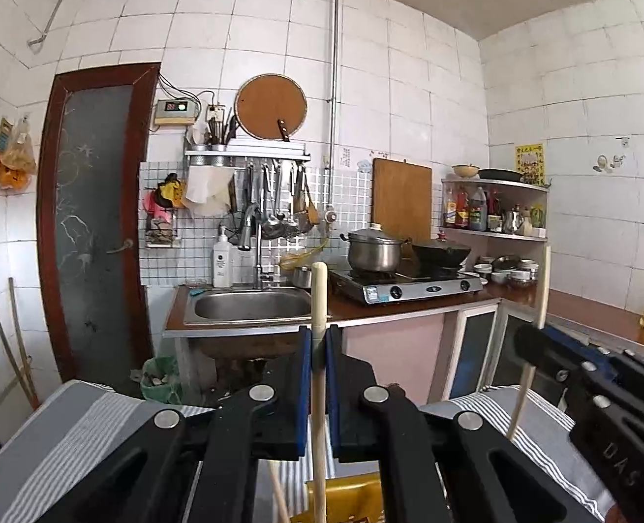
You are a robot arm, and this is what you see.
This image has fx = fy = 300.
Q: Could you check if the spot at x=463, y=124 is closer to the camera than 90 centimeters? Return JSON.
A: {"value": false}
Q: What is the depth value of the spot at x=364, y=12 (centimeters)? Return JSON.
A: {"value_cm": 148.0}
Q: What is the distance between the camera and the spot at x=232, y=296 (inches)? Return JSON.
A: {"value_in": 49.3}
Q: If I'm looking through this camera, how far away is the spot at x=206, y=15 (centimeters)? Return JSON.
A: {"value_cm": 116.5}
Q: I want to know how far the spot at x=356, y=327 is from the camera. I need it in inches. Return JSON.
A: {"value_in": 43.6}
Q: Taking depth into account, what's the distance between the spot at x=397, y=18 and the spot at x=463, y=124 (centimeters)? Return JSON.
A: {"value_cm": 91.1}
